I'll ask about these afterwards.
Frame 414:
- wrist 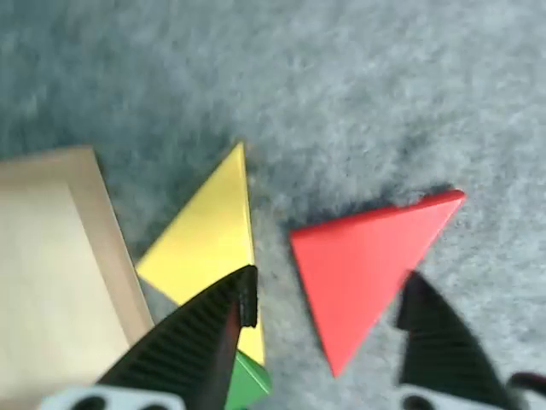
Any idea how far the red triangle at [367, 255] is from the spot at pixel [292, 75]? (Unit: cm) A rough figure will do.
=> approx 8 cm
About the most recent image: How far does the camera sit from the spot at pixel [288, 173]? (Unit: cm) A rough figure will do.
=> The depth is 15 cm.
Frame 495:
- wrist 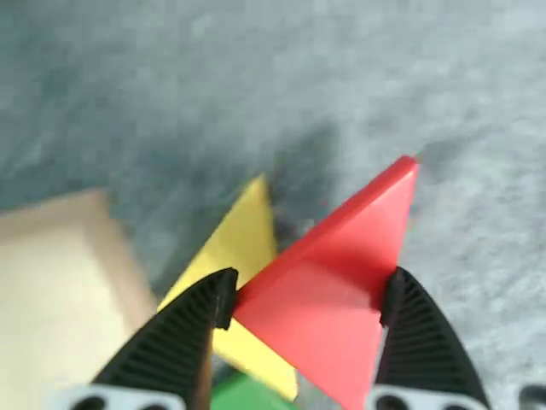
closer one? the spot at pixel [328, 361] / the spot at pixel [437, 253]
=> That's the spot at pixel [328, 361].
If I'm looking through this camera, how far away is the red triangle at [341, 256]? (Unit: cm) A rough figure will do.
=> It's roughly 11 cm from the lens.
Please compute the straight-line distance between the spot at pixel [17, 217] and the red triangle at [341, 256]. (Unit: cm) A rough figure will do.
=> That's roughly 13 cm.
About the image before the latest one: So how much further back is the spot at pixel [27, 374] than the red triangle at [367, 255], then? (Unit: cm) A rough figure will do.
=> Around 3 cm deeper.
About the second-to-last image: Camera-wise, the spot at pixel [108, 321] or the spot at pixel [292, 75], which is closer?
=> That would be the spot at pixel [292, 75].
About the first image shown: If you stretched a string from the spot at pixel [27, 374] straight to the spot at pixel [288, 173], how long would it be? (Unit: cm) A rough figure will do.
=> Roughly 16 cm.
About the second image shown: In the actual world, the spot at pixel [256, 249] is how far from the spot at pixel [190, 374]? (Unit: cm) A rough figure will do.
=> Looks like 6 cm.
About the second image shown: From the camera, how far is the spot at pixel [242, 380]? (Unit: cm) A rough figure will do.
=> 16 cm, roughly.
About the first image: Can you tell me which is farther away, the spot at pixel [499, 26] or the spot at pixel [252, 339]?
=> It's the spot at pixel [252, 339].
